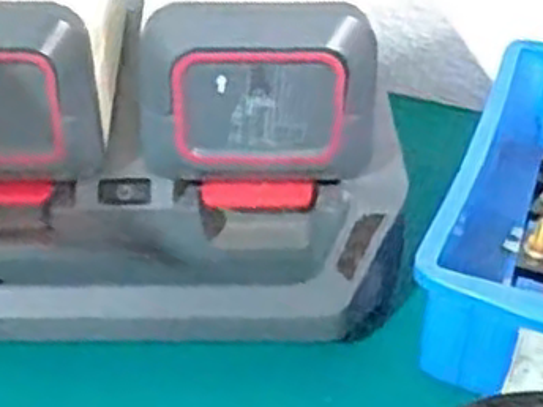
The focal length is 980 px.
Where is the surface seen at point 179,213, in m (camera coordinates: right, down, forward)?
(-0.047, 0.005, 0.497)

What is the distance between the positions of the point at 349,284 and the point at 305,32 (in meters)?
0.124

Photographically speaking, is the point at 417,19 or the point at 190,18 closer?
the point at 190,18

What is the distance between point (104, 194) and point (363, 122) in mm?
136

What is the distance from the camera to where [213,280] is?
503mm

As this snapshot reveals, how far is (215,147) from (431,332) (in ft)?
0.448

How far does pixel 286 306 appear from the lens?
1.617 ft

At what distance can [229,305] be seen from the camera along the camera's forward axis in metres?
0.500

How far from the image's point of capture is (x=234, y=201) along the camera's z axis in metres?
0.492

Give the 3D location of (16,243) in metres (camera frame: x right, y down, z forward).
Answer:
(-0.136, 0.021, 0.520)

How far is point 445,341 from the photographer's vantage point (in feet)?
1.562

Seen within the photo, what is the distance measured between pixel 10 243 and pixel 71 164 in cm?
7.4

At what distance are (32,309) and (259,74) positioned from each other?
0.556ft

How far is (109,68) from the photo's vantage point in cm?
51.0

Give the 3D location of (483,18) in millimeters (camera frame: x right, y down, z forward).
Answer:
(244, -214, 1146)

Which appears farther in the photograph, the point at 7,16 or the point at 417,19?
the point at 417,19

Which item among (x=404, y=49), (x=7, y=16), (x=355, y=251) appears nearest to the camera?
(x=7, y=16)

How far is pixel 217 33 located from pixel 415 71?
279mm

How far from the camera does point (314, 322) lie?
0.492 m

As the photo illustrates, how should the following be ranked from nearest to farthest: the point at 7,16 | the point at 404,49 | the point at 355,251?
the point at 7,16, the point at 355,251, the point at 404,49

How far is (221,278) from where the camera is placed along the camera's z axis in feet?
1.649

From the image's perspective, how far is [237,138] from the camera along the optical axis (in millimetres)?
466
